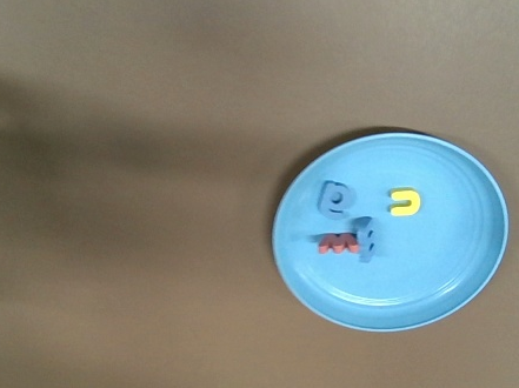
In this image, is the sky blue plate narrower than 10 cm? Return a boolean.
false
